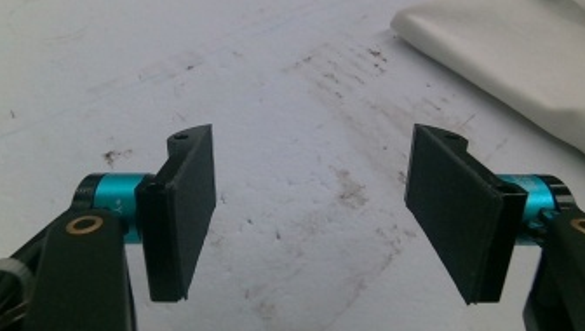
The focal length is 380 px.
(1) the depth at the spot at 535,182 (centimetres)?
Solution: 8cm.
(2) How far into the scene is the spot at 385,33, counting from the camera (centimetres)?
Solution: 28cm.
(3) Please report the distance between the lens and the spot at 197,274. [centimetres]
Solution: 15cm.
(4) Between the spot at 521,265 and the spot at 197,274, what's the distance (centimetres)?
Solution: 15cm.
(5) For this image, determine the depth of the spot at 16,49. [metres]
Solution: 0.21m.
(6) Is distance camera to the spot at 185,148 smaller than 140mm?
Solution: Yes.
